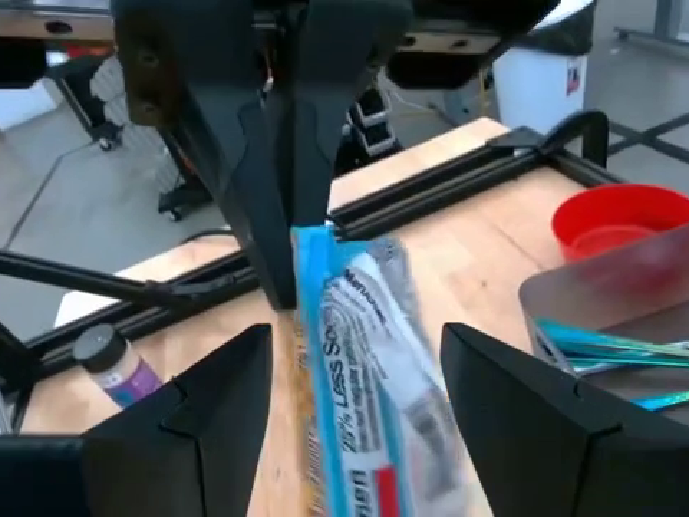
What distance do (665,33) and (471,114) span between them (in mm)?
1113

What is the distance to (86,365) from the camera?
40.9 centimetres

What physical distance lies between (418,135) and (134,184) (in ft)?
6.834

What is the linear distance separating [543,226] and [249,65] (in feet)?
1.612

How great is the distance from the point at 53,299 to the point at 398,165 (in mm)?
2361

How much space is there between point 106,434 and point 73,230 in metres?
3.471

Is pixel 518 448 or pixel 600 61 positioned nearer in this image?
pixel 518 448

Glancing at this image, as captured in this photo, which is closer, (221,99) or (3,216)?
(221,99)

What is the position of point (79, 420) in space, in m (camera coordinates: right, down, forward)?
(-0.299, 0.182, 0.498)

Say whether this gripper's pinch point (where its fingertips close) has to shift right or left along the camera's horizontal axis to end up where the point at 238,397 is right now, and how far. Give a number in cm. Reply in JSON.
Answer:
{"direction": "left", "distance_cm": 2.0}

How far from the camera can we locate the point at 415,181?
64.2cm

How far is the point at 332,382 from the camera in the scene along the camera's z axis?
11.4 centimetres

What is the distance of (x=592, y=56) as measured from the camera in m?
2.833

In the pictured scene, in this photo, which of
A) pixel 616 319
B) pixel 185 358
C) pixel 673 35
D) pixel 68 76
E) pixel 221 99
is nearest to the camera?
pixel 221 99

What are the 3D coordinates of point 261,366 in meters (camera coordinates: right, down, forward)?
(-0.016, 0.021, 0.088)

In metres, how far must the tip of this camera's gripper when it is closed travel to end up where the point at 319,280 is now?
0.018

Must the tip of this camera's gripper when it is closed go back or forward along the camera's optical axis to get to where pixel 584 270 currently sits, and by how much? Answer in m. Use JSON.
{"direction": "forward", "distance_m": 0.264}

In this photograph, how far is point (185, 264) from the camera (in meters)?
0.672

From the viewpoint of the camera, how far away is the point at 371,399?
0.373ft

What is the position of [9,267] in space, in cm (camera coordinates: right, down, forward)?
(-37.0, 1.0, 48.2)

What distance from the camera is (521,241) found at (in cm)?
52.5

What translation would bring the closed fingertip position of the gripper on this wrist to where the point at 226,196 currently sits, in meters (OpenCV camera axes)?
(-0.034, -0.036, 0.010)

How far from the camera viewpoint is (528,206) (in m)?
0.569

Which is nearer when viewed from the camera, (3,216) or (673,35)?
(673,35)

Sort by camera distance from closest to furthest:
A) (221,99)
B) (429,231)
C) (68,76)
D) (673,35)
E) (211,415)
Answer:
(211,415) < (221,99) < (429,231) < (673,35) < (68,76)

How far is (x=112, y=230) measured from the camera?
2.834 meters

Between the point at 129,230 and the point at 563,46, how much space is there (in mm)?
2442
